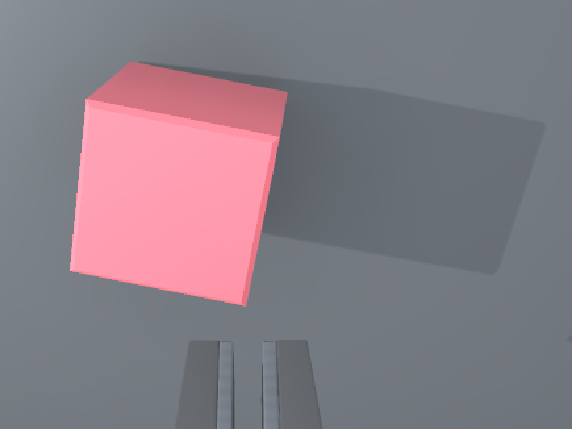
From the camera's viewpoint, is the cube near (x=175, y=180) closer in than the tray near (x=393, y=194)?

Yes

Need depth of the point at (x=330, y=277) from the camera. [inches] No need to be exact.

7 inches

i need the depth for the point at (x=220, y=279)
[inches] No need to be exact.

6 inches

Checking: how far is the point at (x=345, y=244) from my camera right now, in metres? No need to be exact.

0.18 metres

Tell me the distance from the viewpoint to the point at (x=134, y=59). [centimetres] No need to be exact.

16 centimetres

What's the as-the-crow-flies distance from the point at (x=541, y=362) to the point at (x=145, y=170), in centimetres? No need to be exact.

11 centimetres

